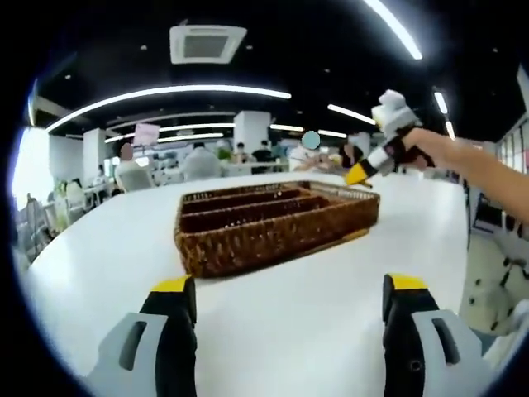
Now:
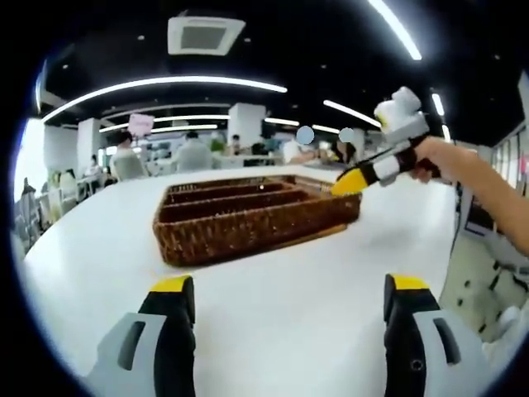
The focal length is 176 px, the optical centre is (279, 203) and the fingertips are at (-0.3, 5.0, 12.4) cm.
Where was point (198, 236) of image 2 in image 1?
[225, 246]
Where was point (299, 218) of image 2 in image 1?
[324, 224]
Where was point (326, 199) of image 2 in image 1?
[349, 204]
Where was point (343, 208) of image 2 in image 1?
[364, 212]
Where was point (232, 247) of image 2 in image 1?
[259, 257]
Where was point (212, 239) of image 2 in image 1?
[240, 249]
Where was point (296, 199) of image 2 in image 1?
[316, 205]
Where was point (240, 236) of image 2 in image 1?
[268, 245]
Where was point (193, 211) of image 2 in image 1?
[214, 220]
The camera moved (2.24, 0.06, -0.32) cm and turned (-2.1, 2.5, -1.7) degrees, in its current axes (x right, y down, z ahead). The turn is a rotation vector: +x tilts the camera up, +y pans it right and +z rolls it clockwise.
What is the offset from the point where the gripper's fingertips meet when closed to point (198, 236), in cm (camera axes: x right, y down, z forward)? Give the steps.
Match in image 1: (225, 246)
Lens distortion: too large to triangulate
Estimated depth ≈ 17.0 cm
Right of the camera ≈ -8.6 cm
Down from the camera ≈ 3.5 cm
From the fingertips = (right, down, depth) − fingertips = (-8.6, 3.5, 17.0) − (-0.3, 5.0, 12.4) = (-8.3, -1.5, 4.6) cm
Is that point where the fingertips would close? no
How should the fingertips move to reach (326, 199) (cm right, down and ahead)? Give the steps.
Match in image 1: (349, 204)
Lens distortion: too large to triangulate
Estimated depth ≈ 25.9 cm
Right of the camera ≈ 7.2 cm
Down from the camera ≈ -0.6 cm
From the fingertips = (right, down, depth) − fingertips = (7.2, -0.6, 25.9) − (-0.3, 5.0, 12.4) = (7.5, -5.6, 13.5) cm
Is that point where the fingertips would close? no
